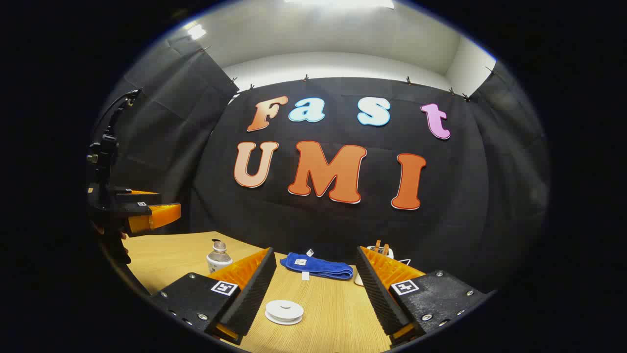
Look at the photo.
1. Check whether the blue cloth seen at [318, 265] lies at a greater depth than the spot at [268, 112]. Return a boolean.
False
2. Tell me how far into the scene the spot at [430, 132] sits, measured from the camera. A rough figure will do.
The camera is 25 inches from the spot at [430, 132].
3. Checking: how far is the spot at [427, 248] from my camera right now? A rough figure will do.
I'd estimate 22 inches.
4. Camera distance of the spot at [342, 126]? A rough figure will do.
That's 32 inches.
5. The spot at [325, 196] and the spot at [258, 93]: how much farther off is the second one? A rough figure will do.
The spot at [258, 93] is farther by 14 inches.
6. Camera-to-spot at [322, 172] range? A rough figure will do.
Roughly 30 inches from the viewpoint.
7. Calculate the distance from the spot at [258, 93] to the blue cloth seen at [318, 265]. A rough figure will do.
Looks like 57 inches.
